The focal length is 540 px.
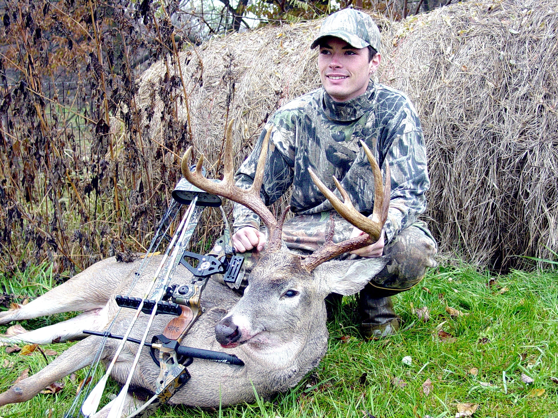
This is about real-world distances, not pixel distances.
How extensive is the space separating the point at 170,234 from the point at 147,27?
5.35ft

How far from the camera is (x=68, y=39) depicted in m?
4.08

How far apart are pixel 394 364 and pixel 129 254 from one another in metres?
2.04

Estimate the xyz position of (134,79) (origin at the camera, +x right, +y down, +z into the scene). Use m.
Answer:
(-1.12, -1.01, 4.23)

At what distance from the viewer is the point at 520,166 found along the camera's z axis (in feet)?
15.9

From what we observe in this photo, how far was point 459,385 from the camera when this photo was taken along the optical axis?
3.12m

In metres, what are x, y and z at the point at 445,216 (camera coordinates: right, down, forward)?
(1.56, 0.08, 5.12)

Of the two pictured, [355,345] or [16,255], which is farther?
[16,255]

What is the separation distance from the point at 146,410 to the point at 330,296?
1.59m

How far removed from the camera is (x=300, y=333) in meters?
2.89

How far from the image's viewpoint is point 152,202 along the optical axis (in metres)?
4.59

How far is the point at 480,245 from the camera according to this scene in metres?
5.05

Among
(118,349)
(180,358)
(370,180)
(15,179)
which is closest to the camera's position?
(118,349)

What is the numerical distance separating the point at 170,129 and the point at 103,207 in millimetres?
1090

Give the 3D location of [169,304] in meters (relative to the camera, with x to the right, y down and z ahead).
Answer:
(-0.57, 0.50, 2.85)

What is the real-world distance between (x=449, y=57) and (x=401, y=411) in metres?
3.71

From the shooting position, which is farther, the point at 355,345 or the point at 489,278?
the point at 489,278

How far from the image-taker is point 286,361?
9.54ft

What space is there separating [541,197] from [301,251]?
235 centimetres

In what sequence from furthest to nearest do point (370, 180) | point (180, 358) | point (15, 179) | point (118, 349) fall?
point (15, 179) > point (370, 180) > point (180, 358) > point (118, 349)

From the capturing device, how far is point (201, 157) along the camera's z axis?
270 cm

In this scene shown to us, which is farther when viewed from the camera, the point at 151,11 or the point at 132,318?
the point at 151,11

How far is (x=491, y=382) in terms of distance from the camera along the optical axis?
122 inches
